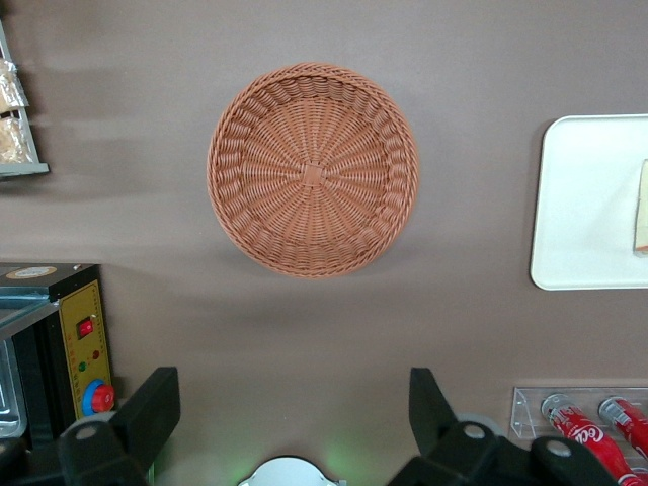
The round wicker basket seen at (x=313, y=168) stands 5.9 cm high.
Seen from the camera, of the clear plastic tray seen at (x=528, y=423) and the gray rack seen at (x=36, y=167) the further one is the clear plastic tray.
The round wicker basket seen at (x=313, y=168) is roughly 29.0 cm across.
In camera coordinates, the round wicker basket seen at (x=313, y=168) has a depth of 58.4 cm.
